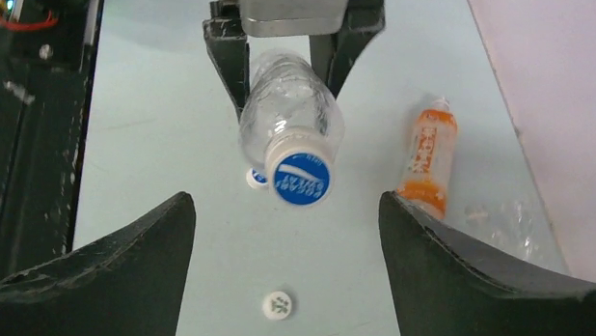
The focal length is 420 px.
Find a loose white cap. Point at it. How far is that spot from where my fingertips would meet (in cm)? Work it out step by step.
Where the fingertips would meet: at (285, 200), depth ≈ 14.9 cm
Loose white cap: at (278, 305), depth ≈ 44.8 cm
Forward = object depth − fingertip depth = 44.8 − 14.9 = 29.9 cm
Right of the fingertips ≈ -0.9 cm
Down from the fingertips ≈ 15.0 cm
Straight-line distance = √(forward² + right² + down²) = √(29.9² + (-0.9)² + 15.0²) = 33.5 cm
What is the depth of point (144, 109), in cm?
49.8
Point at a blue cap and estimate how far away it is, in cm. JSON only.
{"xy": [301, 177], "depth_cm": 17.9}
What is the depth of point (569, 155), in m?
0.68
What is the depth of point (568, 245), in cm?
67.1
